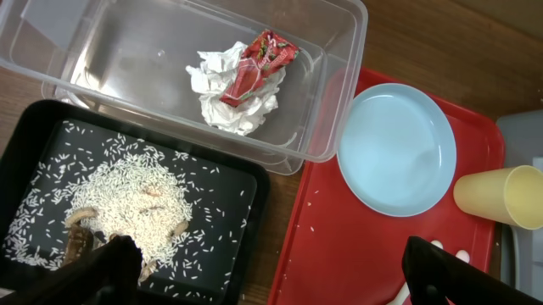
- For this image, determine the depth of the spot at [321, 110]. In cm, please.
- roughly 35.8 centimetres
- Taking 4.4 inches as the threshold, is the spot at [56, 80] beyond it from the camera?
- yep
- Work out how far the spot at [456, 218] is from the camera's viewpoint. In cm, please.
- roughly 40.2 centimetres
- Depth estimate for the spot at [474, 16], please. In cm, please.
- roughly 46.1 centimetres
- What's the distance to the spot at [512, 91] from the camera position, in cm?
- roughly 45.6 centimetres
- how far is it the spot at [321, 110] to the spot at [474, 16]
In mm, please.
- roughly 347 millimetres
